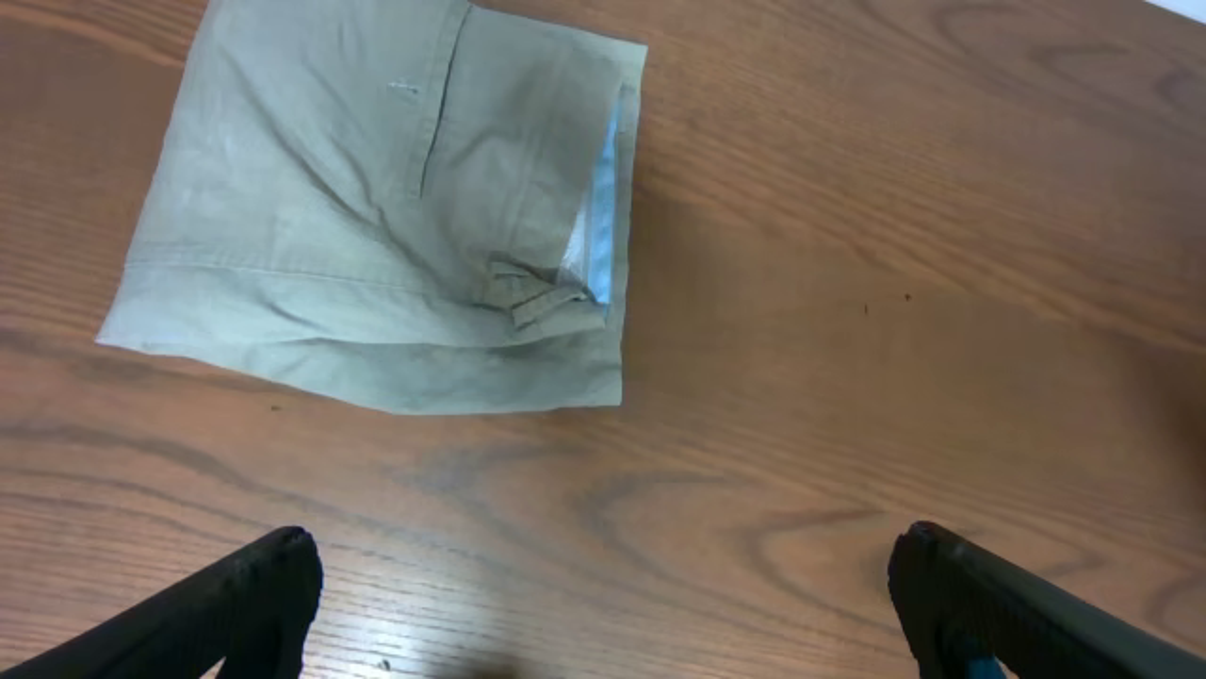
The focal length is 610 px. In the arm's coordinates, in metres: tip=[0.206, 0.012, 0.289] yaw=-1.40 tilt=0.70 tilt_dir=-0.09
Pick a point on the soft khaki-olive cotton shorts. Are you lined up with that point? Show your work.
Soft khaki-olive cotton shorts: at (379, 257)
Going straight down, the gripper lands at: (501, 493)
Error right in the picture ≈ -0.078 m
Error up in the picture ≈ 0.132 m
Picture right, in the arm's axes = (cos(yaw), sin(yaw)) = (cos(-1.40), sin(-1.40)) = (0.170, -0.985)
Picture up, in the arm's axes = (-sin(yaw), cos(yaw)) = (0.985, 0.170)
Move = error right × picture right + error up × picture up = -0.078 × (0.170, -0.985) + 0.132 × (0.985, 0.170) = (0.117, 0.099) m
Goal = tip + move = (0.206, 0.012) + (0.117, 0.099) = (0.323, 0.111) m
Length of the move = √(0.117² + 0.099²) = 0.153 m
Lined up (within 0.02 m)? 0.153 ≥ 0.02, so no
